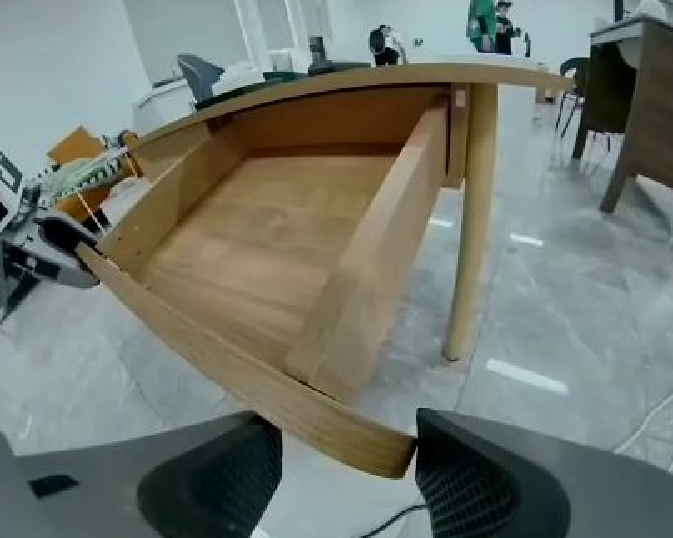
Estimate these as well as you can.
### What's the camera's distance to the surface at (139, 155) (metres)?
Roughly 0.510 m.

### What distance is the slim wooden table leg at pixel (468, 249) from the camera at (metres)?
Roughly 0.308 m.

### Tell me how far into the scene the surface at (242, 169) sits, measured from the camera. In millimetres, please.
Roughly 368 mm.

